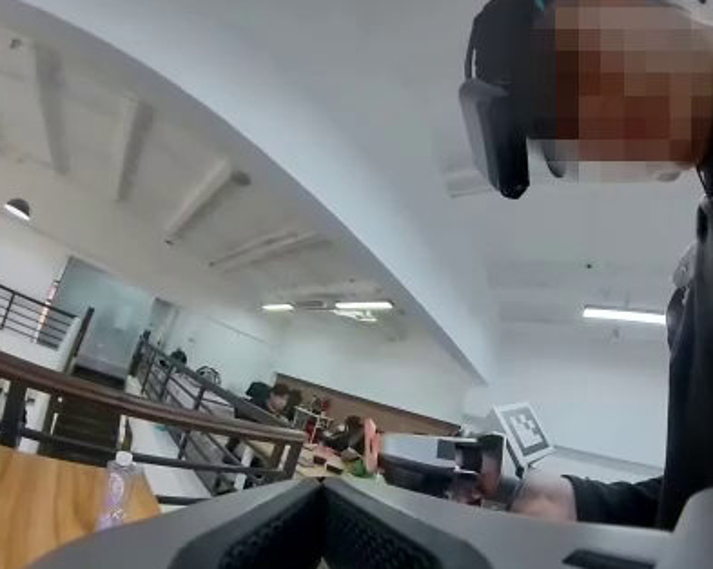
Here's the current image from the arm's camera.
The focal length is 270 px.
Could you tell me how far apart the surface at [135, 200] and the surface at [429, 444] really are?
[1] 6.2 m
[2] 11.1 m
1
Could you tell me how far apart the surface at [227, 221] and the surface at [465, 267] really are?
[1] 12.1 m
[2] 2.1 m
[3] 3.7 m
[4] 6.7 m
3
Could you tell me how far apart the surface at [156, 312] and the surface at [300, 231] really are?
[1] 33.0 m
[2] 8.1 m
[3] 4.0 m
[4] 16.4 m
3
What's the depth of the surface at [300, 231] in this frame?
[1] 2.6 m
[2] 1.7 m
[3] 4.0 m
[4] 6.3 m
3
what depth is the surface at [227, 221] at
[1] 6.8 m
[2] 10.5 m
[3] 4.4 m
3
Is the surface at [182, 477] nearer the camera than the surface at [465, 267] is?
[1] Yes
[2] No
1
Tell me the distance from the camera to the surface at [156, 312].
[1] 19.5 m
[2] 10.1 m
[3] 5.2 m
3
